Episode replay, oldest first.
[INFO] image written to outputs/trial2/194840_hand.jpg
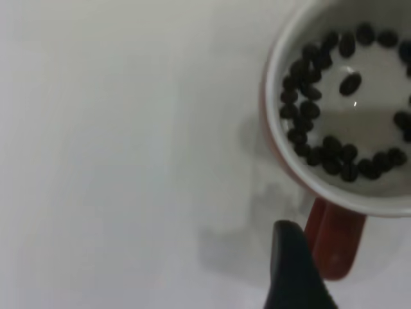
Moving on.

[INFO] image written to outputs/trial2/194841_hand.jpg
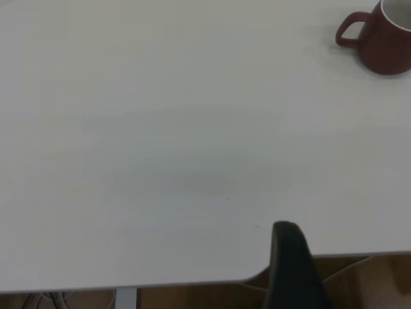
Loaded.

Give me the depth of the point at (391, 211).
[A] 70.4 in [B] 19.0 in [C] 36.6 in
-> [B]
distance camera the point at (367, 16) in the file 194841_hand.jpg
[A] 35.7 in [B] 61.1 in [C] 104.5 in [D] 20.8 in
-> [D]
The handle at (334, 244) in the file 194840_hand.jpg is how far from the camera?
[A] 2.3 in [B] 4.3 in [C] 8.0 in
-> [C]
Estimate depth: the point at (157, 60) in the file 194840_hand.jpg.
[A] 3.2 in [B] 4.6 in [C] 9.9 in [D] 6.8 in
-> [C]
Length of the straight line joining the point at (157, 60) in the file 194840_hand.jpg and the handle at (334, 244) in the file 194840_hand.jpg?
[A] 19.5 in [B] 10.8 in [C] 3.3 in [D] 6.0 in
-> [D]
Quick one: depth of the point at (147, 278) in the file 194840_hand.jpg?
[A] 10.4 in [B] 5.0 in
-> [A]
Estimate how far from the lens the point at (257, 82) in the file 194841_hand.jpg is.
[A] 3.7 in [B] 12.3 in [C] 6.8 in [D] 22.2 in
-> [D]
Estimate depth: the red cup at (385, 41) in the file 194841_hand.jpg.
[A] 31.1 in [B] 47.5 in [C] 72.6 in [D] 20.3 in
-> [D]
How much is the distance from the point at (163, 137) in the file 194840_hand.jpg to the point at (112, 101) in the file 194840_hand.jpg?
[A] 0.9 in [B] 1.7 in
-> [B]
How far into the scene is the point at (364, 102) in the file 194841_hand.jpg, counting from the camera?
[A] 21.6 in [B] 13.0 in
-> [A]
